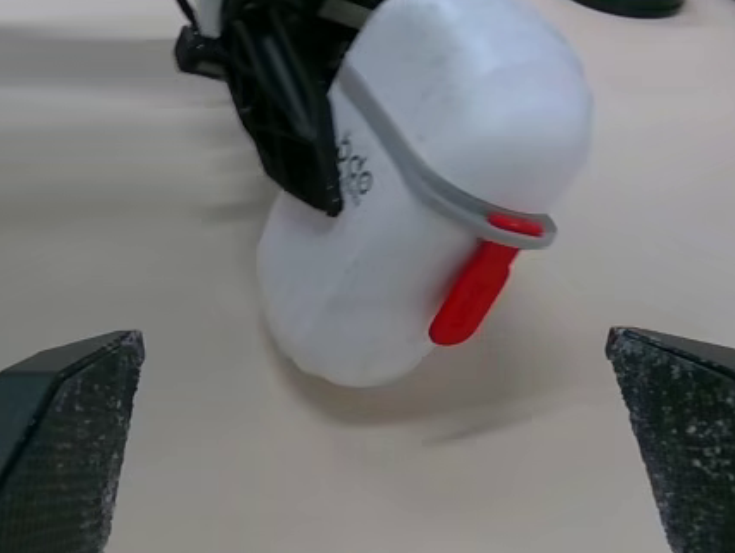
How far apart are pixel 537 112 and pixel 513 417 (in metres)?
0.096

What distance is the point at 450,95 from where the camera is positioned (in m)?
0.153

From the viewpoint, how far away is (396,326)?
179 mm

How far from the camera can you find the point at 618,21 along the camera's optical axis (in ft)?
1.513

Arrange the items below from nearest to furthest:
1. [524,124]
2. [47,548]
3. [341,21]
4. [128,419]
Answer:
[47,548] < [128,419] < [524,124] < [341,21]

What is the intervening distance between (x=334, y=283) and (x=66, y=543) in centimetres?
11.6

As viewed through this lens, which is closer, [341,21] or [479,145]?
[479,145]

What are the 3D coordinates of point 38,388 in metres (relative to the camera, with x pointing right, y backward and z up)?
(-0.036, -0.070, -0.012)

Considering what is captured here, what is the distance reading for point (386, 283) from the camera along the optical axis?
17.2cm

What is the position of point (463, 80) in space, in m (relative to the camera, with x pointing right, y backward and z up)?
(0.021, -0.152, 0.043)

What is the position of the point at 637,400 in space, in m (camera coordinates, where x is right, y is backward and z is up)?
(0.039, -0.099, -0.018)

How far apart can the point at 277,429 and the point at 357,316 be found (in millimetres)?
45

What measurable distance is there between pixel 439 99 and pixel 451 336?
0.061m

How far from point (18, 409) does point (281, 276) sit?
5.02 inches

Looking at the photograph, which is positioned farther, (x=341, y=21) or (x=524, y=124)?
(x=341, y=21)

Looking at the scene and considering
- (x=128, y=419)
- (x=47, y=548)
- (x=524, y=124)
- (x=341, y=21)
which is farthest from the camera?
(x=341, y=21)

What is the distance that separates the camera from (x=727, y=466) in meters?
0.076

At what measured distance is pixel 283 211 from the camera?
0.650 feet

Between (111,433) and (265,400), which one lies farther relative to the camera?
(265,400)

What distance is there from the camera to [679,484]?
86 mm

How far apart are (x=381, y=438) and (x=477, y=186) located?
0.083 metres

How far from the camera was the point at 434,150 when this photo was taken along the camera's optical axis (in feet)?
0.508

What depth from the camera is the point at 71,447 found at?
71mm
